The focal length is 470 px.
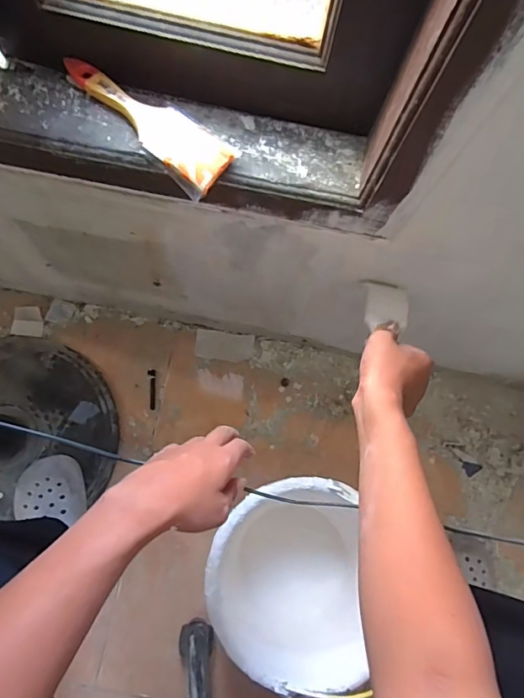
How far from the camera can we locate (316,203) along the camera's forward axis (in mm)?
475

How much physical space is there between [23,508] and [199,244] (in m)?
0.535

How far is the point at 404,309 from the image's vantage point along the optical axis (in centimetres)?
59.1

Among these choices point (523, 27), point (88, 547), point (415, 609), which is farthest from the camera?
point (415, 609)

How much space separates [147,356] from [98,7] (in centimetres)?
59.6

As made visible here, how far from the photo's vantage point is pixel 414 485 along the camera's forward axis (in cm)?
42.9

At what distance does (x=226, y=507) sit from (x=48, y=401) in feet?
1.862

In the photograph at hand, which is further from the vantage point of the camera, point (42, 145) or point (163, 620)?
point (163, 620)

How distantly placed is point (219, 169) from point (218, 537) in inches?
19.35

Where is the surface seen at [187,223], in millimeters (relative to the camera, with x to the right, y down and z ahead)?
(-87, -147, 556)

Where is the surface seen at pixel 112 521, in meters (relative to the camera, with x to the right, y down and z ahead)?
(-0.113, 0.130, 0.346)

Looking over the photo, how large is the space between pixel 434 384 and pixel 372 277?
1.398ft

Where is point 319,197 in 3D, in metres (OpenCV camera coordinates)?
(0.055, -0.147, 0.468)

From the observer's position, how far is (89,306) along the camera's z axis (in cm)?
92.8

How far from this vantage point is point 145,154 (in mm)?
456

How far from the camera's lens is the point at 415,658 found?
34.2cm

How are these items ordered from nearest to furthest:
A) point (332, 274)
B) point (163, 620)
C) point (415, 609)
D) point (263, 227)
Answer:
point (415, 609)
point (263, 227)
point (332, 274)
point (163, 620)

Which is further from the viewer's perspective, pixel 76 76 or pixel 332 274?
pixel 332 274

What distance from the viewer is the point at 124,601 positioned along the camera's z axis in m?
0.818

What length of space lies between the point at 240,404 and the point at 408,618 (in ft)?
1.916

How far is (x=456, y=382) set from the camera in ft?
3.121

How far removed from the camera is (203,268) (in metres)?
0.670

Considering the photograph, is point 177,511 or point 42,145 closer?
point 177,511
